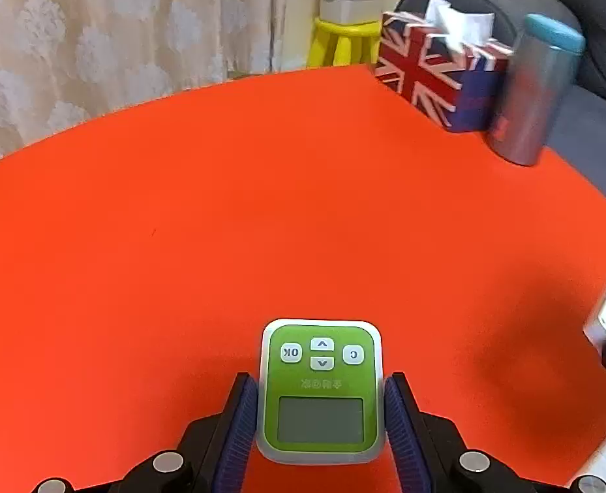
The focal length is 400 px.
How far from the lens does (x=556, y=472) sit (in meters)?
0.168

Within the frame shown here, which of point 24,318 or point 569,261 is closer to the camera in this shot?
point 24,318

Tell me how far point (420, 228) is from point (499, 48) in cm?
26.4

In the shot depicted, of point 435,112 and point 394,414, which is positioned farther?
point 435,112

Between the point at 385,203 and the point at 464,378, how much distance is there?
158 mm

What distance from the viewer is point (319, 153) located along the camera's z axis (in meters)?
0.368

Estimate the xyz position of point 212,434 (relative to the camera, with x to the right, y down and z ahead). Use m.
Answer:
(-0.022, 0.044, 0.087)

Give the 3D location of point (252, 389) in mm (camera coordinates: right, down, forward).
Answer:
(-15, 42, 112)

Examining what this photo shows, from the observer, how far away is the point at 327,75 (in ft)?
1.661

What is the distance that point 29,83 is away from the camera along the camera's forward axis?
812 mm

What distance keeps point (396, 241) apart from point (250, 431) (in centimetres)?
21.3

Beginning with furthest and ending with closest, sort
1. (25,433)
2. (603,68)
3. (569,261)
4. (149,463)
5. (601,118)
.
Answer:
(603,68), (601,118), (569,261), (25,433), (149,463)

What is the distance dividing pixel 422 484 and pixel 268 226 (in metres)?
0.243

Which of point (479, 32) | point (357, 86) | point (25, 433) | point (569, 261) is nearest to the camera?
point (25, 433)

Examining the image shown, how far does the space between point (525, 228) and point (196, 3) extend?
1137 mm

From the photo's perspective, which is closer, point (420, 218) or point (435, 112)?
point (420, 218)

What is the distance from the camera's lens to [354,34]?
1374 mm

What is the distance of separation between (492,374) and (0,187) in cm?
47.9

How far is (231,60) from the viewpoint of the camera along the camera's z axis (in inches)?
50.25

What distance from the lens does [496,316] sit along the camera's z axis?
9.69 inches

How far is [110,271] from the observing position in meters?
0.264

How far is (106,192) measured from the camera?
326 millimetres

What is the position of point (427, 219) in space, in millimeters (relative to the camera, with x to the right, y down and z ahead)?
(99, -23, 310)
